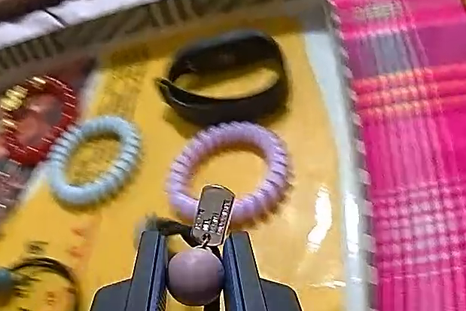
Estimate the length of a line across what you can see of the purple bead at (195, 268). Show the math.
True size ~ 1.4 cm
Endpoints: (195, 248), (195, 305)
Apparent size = 305 - 248 = 57 px
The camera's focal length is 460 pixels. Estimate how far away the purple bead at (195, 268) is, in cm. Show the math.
Distance from the camera = focal length * true size / apparent size = 460 * 1.4 / 57 = 11.3 cm
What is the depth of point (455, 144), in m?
0.17
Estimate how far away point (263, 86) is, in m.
0.23
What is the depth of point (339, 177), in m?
0.18
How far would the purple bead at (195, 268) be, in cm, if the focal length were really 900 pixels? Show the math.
Distance from the camera = focal length * true size / apparent size = 900 * 1.4 / 57 = 22.1 cm
